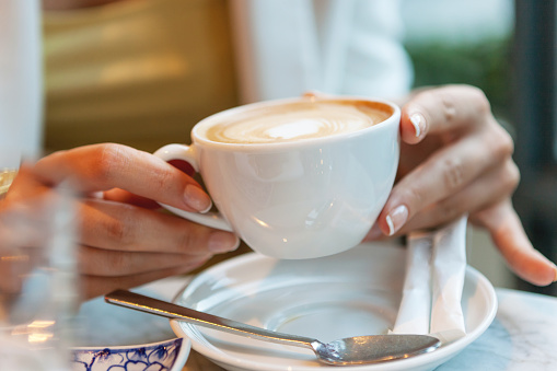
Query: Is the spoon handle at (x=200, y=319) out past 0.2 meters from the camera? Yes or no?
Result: Yes
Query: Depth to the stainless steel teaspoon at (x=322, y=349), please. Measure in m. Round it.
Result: 0.36 meters
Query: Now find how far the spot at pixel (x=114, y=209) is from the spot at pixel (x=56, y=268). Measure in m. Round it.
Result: 0.11 meters
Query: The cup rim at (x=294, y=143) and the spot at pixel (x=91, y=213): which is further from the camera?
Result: The spot at pixel (x=91, y=213)
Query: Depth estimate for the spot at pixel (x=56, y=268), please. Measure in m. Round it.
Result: 0.33 meters
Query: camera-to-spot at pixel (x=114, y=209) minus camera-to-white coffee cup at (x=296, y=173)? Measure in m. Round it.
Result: 0.07 meters
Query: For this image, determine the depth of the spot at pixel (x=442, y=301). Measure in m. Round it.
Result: 0.39 meters
